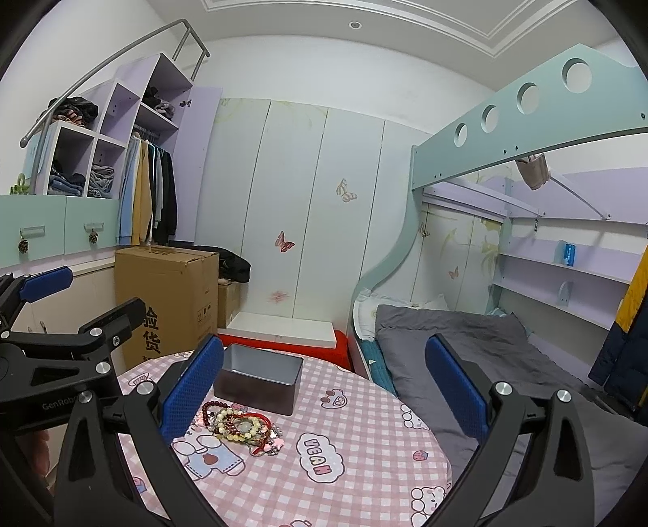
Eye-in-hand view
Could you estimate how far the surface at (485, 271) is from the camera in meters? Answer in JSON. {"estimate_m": 1.65}
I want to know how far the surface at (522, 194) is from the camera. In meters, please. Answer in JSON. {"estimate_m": 1.40}
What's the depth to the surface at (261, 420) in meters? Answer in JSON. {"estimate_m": 0.32}
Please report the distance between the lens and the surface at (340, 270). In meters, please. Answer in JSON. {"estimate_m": 1.62}
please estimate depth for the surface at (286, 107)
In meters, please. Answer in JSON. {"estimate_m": 1.44}
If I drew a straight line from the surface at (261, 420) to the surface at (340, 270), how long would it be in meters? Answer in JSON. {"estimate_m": 1.32}
